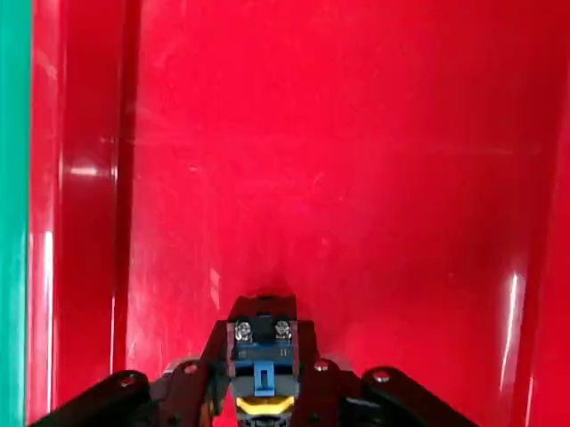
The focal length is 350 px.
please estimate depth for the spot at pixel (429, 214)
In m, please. Estimated at 0.167 m.
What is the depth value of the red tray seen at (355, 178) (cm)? The depth is 16.9 cm.
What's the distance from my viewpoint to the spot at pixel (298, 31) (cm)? Somewhere near 16.6 cm.
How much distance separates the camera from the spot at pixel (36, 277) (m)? Its depth is about 0.152 m.
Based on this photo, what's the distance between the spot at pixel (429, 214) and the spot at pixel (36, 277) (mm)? Roughly 183 mm in a straight line.
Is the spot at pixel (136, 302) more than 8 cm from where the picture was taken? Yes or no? yes
